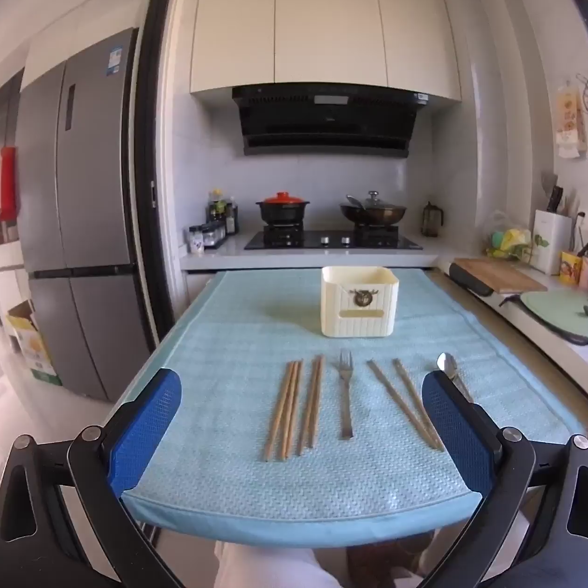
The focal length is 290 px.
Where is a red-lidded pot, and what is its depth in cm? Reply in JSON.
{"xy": [282, 209], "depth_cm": 123.4}
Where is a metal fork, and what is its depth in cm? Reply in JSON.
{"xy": [344, 359], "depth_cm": 54.0}
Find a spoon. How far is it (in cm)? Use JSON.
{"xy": [446, 361], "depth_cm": 47.9}
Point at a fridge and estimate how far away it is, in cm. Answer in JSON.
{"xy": [74, 226], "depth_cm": 95.2}
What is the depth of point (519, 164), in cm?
90.6
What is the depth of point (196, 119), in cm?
113.2
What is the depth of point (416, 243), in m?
1.28
